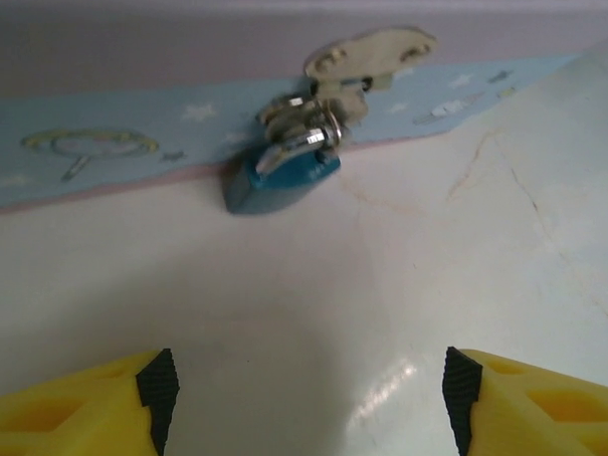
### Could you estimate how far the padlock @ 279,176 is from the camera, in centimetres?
9.4

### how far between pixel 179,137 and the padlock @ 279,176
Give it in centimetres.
2.6

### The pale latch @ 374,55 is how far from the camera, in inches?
2.5

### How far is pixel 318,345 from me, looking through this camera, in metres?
0.115

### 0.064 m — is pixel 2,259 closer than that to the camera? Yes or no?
no

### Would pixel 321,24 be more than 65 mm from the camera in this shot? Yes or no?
no

